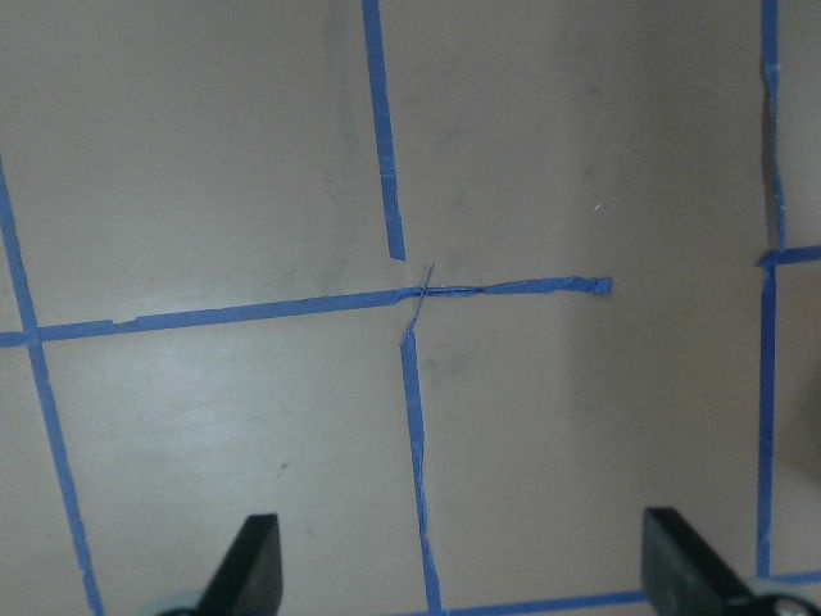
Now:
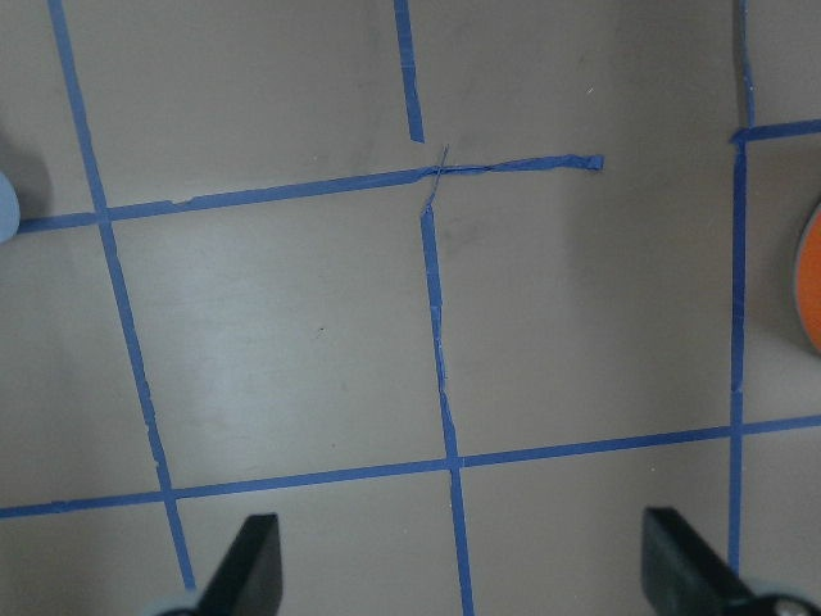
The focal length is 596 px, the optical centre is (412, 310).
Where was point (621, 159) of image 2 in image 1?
[632, 283]
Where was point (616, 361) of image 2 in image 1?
[624, 506]
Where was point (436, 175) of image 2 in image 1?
[419, 297]
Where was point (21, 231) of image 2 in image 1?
out of view
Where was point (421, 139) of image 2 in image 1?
[402, 257]
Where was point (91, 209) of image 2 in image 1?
[19, 329]
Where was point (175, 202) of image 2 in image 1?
[116, 321]
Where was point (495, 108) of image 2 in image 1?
[488, 224]
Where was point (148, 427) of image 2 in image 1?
[82, 572]
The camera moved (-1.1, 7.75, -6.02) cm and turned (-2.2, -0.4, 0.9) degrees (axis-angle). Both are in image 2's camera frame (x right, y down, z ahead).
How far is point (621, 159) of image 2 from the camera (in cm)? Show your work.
In image 1: (632, 283)
Lens distortion: small
With the camera's turn undone = (632, 283) rotated by (2.2, 0.4, -0.9) degrees = (637, 256)
Parallax in y = 256 − 159 = 97 px
Pixels from centre = 256 − 310 = -54 px
Depth = (focal length × move down − pixels from centre × move ahead) / parallax = (596 × 7.75 − (-54) × (-6.02)) / 97 = (4619 − 325.08) / 97 = 4293.92 / 97 = 44.3 cm
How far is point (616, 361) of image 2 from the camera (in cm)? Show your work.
In image 1: (624, 506)
Lens distortion: small
With the camera's turn undone = (624, 506) rotated by (2.2, 0.4, -0.9) degrees = (629, 478)
Parallax in y = 478 − 361 = 117 px
Pixels from centre = 478 − 310 = 168 px
Depth = (focal length × move down − pixels from centre × move ahead) / parallax = (596 × 7.75 − 168 × (-6.02)) / 117 = (4619 − (-1011.36)) / 117 = 5630.36 / 117 = 48.1 cm
